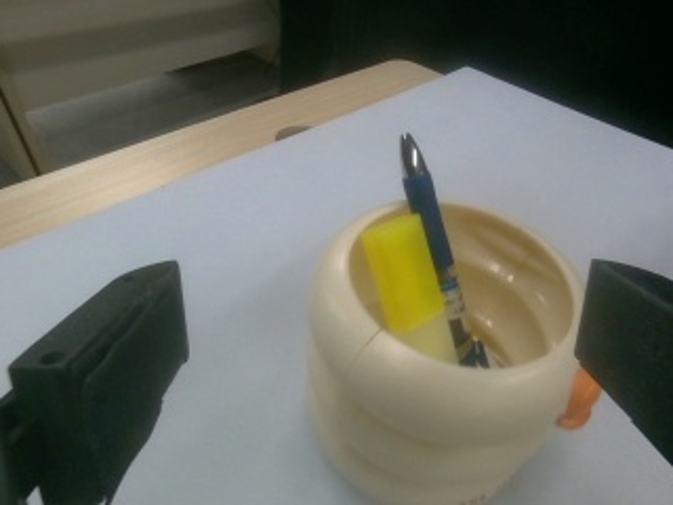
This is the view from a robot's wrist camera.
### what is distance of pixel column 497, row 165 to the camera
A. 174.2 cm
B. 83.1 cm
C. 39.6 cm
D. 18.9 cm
C. 39.6 cm

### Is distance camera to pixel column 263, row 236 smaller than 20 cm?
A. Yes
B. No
B. No

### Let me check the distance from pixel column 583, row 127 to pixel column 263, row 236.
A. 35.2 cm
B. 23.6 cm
A. 35.2 cm

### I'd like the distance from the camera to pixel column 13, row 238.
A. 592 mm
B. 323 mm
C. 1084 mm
B. 323 mm

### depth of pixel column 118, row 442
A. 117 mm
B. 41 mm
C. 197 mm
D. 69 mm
D. 69 mm

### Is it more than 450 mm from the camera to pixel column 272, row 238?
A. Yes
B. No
B. No

